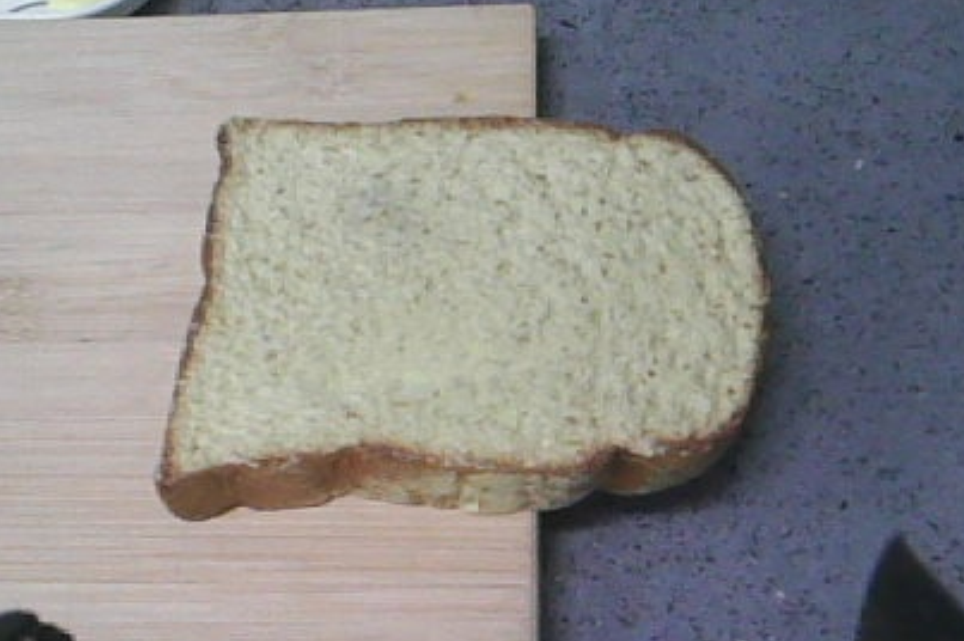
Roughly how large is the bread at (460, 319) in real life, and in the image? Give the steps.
Real span ≈ 13.7 cm
Opposite edges: (194, 319), (761, 319)
Apparent span = 761 - 194 = 567 px
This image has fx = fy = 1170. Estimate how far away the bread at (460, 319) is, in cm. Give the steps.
Distance from the camera = focal length × real span / apparent span = 1170 × 13.7 / 567 = 28.3 cm
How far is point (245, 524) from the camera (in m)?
0.279
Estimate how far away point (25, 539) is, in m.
0.280
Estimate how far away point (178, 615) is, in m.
0.267
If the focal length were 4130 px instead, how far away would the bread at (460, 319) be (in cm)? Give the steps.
Distance from the camera = focal length × real span / apparent span = 4130 × 13.7 / 567 = 99.8 cm
